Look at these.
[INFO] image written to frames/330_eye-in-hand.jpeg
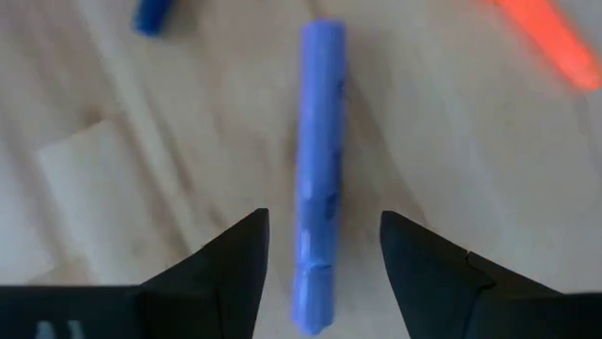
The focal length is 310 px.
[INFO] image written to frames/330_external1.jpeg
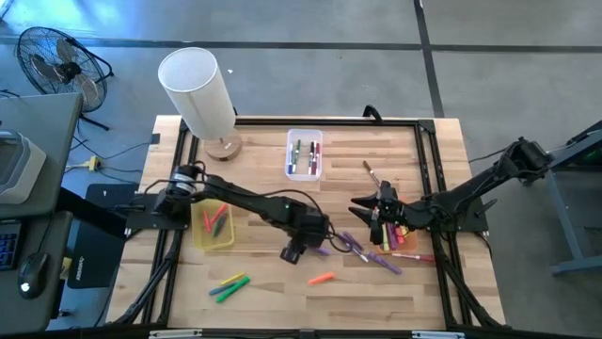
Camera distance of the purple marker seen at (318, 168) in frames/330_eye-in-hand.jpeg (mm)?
115 mm.
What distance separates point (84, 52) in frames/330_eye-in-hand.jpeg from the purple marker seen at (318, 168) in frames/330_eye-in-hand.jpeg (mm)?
111 mm.
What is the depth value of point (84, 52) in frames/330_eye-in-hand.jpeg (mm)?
132 mm.
